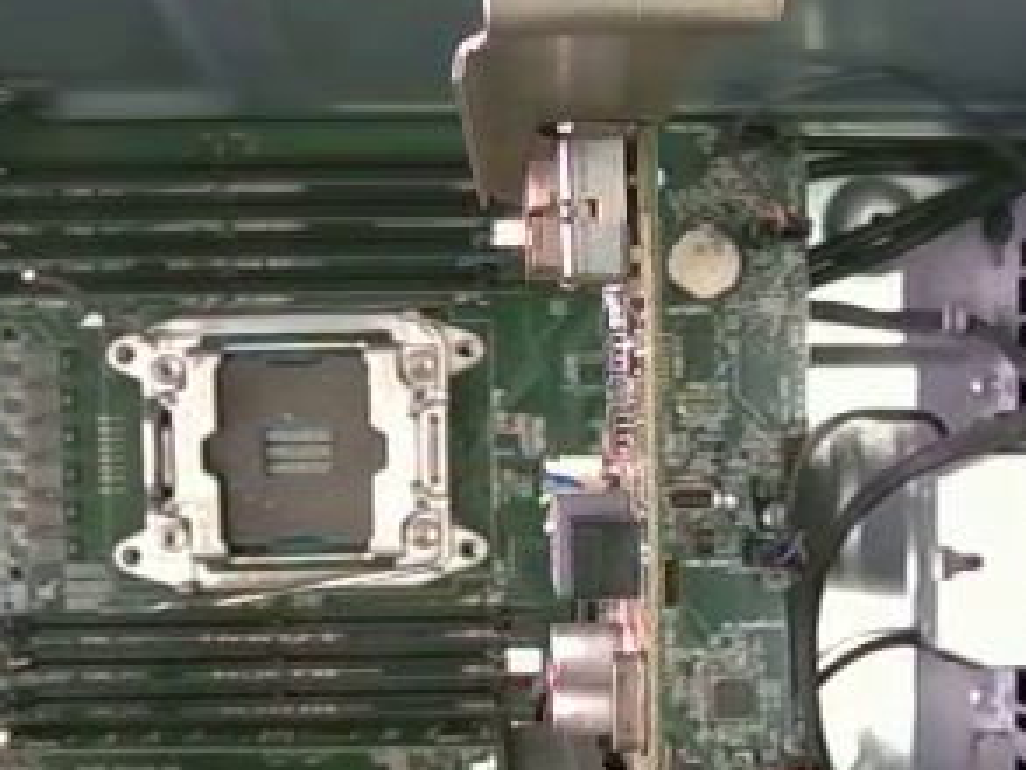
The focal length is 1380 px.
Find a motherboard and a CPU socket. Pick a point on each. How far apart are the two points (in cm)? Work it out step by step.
Motherboard: pixel (141, 603), depth ≈ 38.4 cm
CPU socket: pixel (295, 428), depth ≈ 38.2 cm
Offset across the image ≈ 6.5 cm
Depth offset = 38.4 - 38.2 = 0.2 cm
Straight-line distance = √(offset across the image² + depth offset²) = √(6.5² + 0.2²) = 6.5 cm
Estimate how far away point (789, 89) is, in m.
0.359
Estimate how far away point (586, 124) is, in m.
0.134
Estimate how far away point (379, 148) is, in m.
0.378
